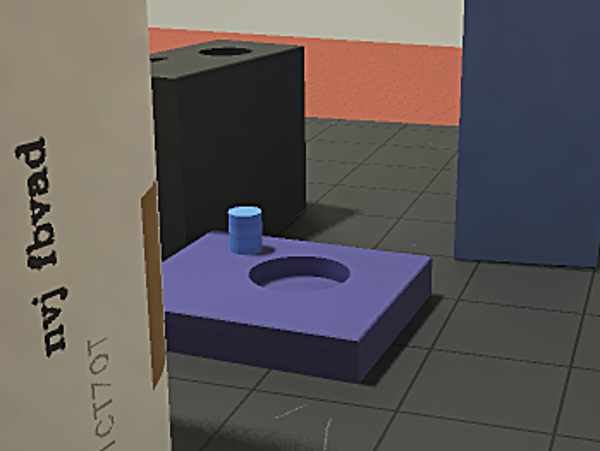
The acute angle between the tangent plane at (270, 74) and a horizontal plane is 90°.
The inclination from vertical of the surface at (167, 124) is 0°.
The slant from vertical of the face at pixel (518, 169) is 0°.
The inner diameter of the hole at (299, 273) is 3cm.
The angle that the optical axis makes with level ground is 18°.
